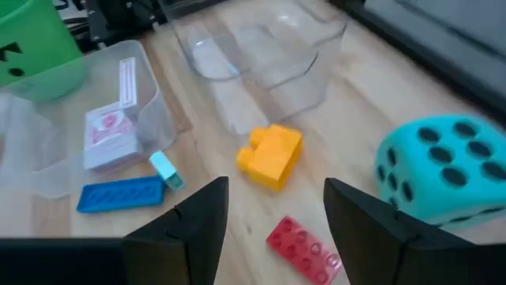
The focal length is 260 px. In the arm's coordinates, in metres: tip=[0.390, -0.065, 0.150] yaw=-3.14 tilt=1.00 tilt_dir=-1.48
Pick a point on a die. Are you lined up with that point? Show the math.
Die: at (431, 169)
Spot straight below the gripper: (286, 262)
Error right in the image ≈ 0.114 m
Error up in the image ≈ 0.049 m
Image right, in the arm's axes = (cos(yaw), sin(yaw)) = (cos(-3.14), sin(-3.14)) = (-1.000, -0.002)
Image up, in the arm's axes = (-sin(yaw), cos(yaw)) = (0.002, -1.000)
Move = error right * image right + error up * image up = 0.114 * (-1.000, -0.002) + 0.049 * (0.002, -1.000) = (-0.114, -0.049) m
Target = tip + move = (0.390, -0.065) + (-0.114, -0.049) = (0.276, -0.114) m
Distance to move = sqrt((-0.114)^2 + (-0.049)^2) = 0.124 m
Lined up (within 0.02 m)? 0.124 >= 0.02, so no
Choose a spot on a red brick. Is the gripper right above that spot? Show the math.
Red brick: at (304, 247)
Spot straight below the gripper: (286, 262)
Error right in the image ≈ 0.017 m
Error up in the image ≈ 0.011 m
Image right, in the arm's axes = (cos(yaw), sin(yaw)) = (cos(-3.14), sin(-3.14)) = (-1.000, -0.002)
Image up, in the arm's axes = (-sin(yaw), cos(yaw)) = (0.002, -1.000)
Move = error right * image right + error up * image up = 0.017 * (-1.000, -0.002) + 0.011 * (0.002, -1.000) = (-0.017, -0.011) m
Target = tip + move = (0.390, -0.065) + (-0.017, -0.011) = (0.373, -0.076) m
Distance to move = sqrt((-0.017)^2 + (-0.011)^2) = 0.02025 m
Lined up (within 0.02 m)? 0.02025 >= 0.02, so no
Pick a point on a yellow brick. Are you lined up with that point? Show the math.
Yellow brick: at (270, 154)
Spot straight below the gripper: (286, 262)
Error right in the image ≈ -0.009 m
Error up in the image ≈ 0.105 m
Image right, in the arm's axes = (cos(yaw), sin(yaw)) = (cos(-3.14), sin(-3.14)) = (-1.000, -0.002)
Image up, in the arm's axes = (-sin(yaw), cos(yaw)) = (0.002, -1.000)
Move = error right * image right + error up * image up = -0.009 * (-1.000, -0.002) + 0.105 * (0.002, -1.000) = (0.009, -0.105) m
Target = tip + move = (0.390, -0.065) + (0.009, -0.105) = (0.399, -0.170) m
Distance to move = sqrt(0.009^2 + (-0.105)^2) = 0.105 m
Lined up (within 0.02 m)? 0.105 >= 0.02, so no
